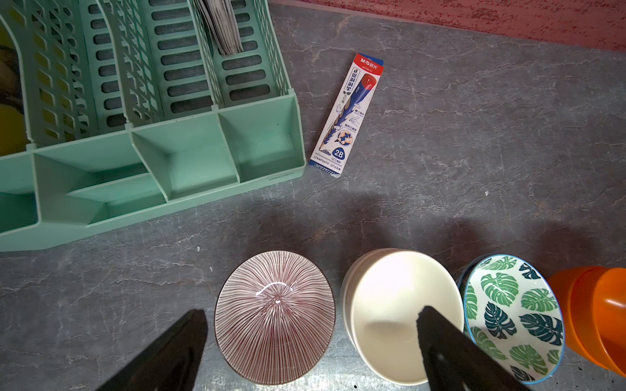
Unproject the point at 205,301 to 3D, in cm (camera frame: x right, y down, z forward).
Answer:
(-12.8, 12.3, 26.8)

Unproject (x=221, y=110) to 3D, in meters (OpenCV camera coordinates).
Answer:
(-0.089, -0.078, 0.220)

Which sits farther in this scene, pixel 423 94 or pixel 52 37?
pixel 423 94

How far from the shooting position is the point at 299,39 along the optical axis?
0.35m

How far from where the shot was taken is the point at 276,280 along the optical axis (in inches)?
9.96

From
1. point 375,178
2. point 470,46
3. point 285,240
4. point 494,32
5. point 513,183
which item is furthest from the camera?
point 494,32

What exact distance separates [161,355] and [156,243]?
24.9 cm

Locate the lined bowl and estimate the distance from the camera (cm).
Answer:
(274,315), 24.9 cm

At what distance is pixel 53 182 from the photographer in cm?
20.4

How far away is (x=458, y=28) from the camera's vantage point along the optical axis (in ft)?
1.29

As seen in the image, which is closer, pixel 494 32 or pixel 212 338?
pixel 212 338

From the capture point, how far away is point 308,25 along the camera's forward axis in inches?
13.97

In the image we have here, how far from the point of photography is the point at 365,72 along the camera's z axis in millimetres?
334

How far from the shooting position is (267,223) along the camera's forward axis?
0.29 m

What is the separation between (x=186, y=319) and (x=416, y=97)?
398mm

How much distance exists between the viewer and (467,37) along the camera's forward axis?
39.0cm

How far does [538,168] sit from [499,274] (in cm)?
20.3
